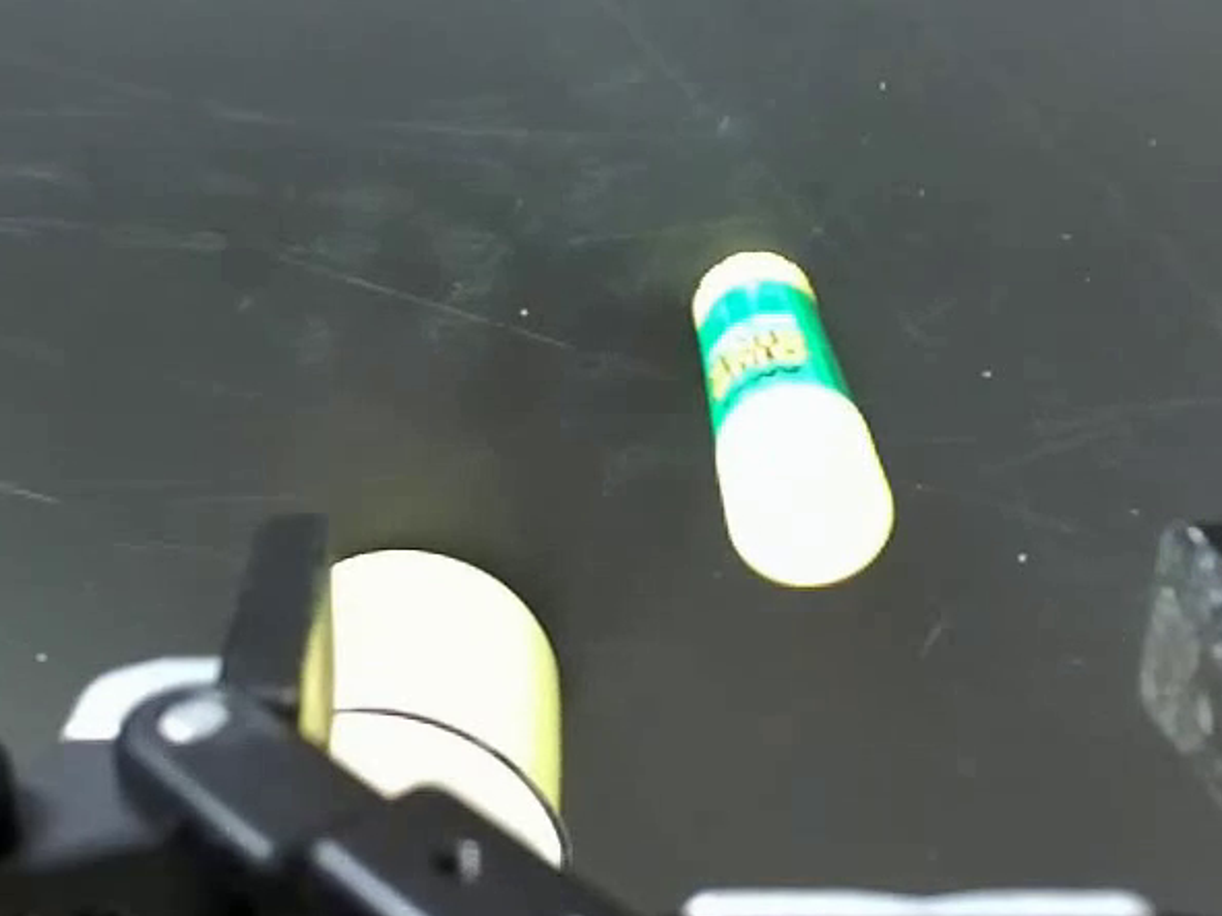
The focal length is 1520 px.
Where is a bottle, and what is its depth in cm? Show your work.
Position in the image: (805, 497)
Edge pixels: (714, 442), (849, 397)
Span in the image = √((849 - 714)² + (442 - 397)²) = 142 px
True span ≈ 2.9 cm
Distance from the camera = focal length · true span / span in the image = 1520 · 2.9 / 142 = 31.0 cm
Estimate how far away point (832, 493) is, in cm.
28.8
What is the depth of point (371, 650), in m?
0.371
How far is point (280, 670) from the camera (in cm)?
12.6
